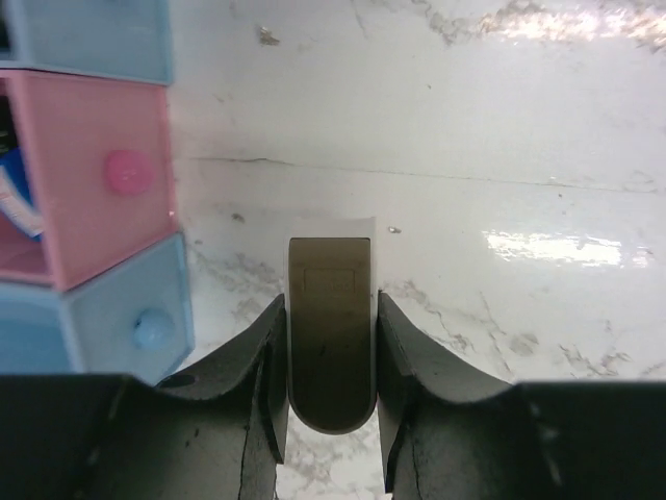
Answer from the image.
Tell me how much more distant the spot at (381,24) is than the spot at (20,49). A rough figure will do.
The spot at (381,24) sits 5 centimetres further back.
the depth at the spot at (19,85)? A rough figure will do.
12 centimetres or so.
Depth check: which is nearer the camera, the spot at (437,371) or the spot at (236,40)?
The spot at (437,371) is closer to the camera.
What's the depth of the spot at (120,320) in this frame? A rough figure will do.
17 centimetres.
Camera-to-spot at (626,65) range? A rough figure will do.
Estimated at 16 centimetres.
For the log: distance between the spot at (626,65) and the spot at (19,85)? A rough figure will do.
I get 21 centimetres.
